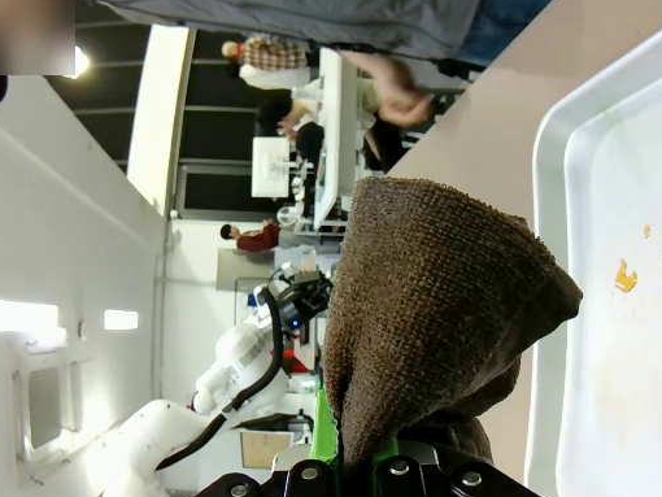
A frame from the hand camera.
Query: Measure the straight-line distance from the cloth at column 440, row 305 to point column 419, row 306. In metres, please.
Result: about 0.005 m
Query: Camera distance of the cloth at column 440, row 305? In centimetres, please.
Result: about 10.3 cm
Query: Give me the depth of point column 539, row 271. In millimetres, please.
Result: about 105 mm
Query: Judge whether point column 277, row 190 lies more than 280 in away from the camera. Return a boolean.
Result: false
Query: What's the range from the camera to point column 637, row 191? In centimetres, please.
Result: about 29.0 cm
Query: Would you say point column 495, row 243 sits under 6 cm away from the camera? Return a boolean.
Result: false
